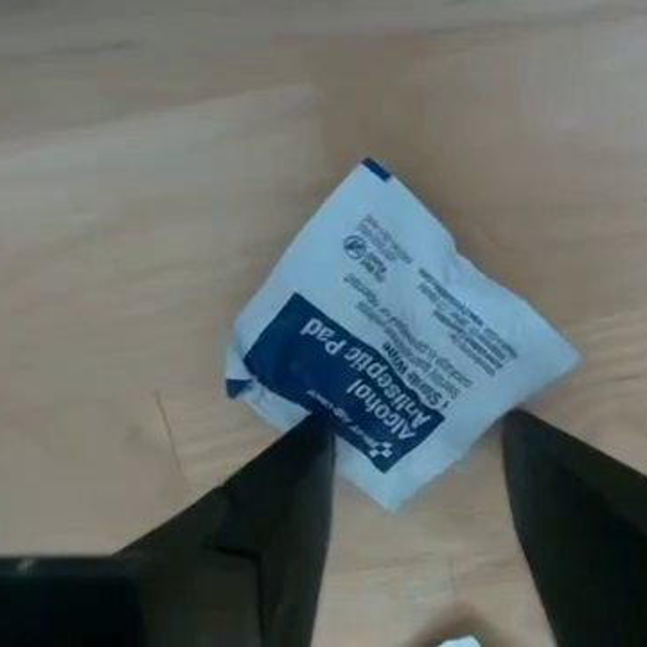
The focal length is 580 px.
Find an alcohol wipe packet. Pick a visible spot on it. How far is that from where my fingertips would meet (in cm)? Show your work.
Where the fingertips would meet: pixel (414, 431), depth ≈ 11.0 cm
Alcohol wipe packet: pixel (385, 340), depth ≈ 9.0 cm
Ahead = object depth − fingertip depth = 9.0 − 11.0 = -2.0 cm
Right of the fingertips ≈ -0.6 cm
Down from the fingertips ≈ -1.7 cm
Distance = √(ahead² + right² + down²) = √((-2.0)² + (-0.6)² + (-1.7)²) = 2.7 cm
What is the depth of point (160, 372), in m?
0.10
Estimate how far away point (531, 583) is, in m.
0.11
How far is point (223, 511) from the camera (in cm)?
6.7
